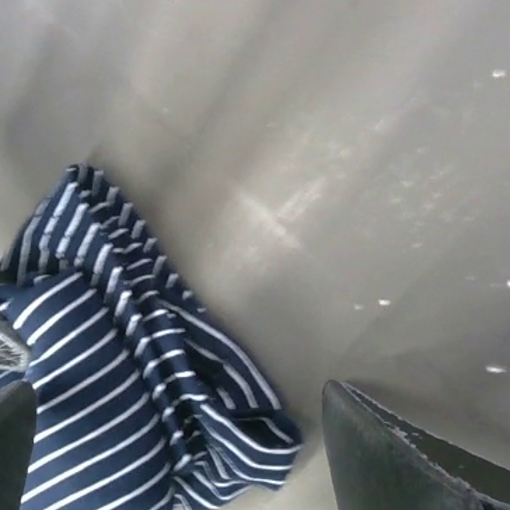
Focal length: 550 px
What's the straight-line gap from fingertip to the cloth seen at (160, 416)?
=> Roughly 1.1 centimeters.
